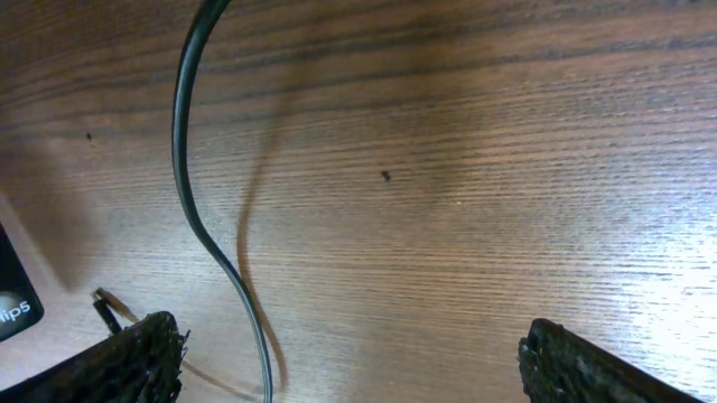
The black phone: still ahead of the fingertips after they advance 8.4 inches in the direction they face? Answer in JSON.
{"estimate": false}
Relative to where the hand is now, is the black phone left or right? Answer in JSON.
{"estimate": "left"}
